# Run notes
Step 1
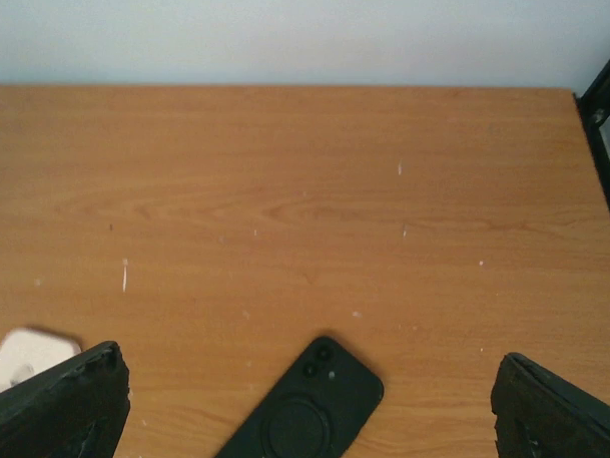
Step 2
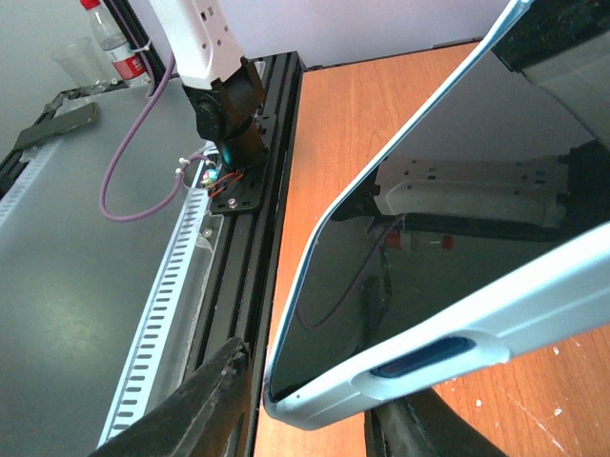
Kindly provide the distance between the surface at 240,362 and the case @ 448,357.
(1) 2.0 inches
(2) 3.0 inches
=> 1
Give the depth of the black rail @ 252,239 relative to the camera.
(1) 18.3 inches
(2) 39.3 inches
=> 1
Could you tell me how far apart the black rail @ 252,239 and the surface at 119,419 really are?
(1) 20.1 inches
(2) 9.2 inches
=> 2
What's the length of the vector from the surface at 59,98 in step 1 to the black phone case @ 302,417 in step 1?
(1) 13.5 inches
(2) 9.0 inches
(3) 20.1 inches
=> 3
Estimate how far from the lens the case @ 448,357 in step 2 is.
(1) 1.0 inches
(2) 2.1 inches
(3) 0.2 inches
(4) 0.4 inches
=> 2
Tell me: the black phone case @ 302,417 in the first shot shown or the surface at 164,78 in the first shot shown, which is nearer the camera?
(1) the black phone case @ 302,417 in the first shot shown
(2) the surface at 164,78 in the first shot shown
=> 1
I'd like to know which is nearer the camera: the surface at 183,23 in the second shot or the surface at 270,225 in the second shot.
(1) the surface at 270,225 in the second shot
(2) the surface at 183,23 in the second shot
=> 2
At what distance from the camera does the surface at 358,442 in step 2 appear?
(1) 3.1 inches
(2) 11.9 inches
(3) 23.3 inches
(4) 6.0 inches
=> 2
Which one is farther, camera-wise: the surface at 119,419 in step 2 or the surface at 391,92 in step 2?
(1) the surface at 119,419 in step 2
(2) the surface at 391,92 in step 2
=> 2
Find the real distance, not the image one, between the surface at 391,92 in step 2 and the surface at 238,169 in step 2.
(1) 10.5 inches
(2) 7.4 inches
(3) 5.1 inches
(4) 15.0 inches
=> 1
